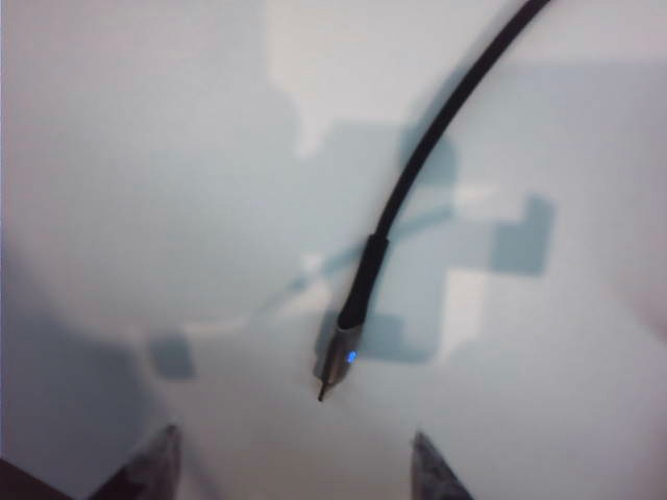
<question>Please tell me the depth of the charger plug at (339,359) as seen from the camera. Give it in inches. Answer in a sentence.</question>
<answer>The distance between the lens and the charger plug at (339,359) is 5.5 inches.</answer>
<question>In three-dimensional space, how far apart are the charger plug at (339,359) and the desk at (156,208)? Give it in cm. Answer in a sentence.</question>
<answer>As the crow flies, the charger plug at (339,359) to the desk at (156,208) is 6.7 centimeters.</answer>
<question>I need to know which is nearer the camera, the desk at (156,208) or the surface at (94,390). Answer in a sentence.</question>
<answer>Depth-wise, of the desk at (156,208) and the surface at (94,390), the nearer is the desk at (156,208).</answer>
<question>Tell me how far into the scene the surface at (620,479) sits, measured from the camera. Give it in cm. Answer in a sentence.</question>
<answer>The surface at (620,479) is at a depth of 14.8 centimeters.</answer>
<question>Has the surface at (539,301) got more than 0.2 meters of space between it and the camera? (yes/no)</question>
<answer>No</answer>
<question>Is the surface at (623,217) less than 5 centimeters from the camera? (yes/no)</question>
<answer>No</answer>
